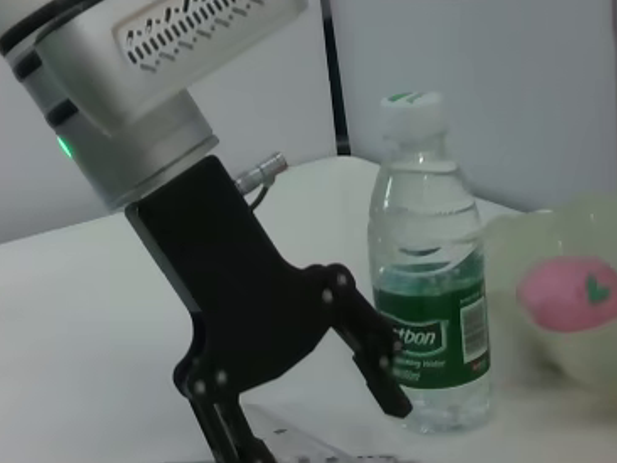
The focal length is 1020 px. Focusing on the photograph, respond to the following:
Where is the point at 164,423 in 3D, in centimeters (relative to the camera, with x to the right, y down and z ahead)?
(-8.4, 11.2, 59.5)

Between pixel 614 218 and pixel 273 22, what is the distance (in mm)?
381

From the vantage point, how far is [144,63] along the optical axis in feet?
1.244

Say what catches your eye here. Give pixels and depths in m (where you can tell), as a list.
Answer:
- clear plastic bottle (427, 266)
- pink peach (568, 295): 0.575 m

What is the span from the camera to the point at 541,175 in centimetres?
84.6

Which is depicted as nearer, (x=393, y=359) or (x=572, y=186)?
(x=393, y=359)

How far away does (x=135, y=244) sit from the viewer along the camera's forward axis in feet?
2.972

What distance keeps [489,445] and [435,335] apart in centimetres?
6.5

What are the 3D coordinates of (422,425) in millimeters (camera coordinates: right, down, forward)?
(61, 104, 549)

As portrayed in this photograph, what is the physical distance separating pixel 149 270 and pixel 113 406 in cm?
23.2

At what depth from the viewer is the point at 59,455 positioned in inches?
22.64

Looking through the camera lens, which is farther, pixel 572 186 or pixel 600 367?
pixel 572 186

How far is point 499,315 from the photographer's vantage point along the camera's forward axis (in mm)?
580

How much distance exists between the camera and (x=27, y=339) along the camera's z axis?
0.734 m

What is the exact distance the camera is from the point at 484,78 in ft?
2.864

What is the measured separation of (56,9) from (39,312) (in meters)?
0.426

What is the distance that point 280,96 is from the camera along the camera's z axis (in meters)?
1.066
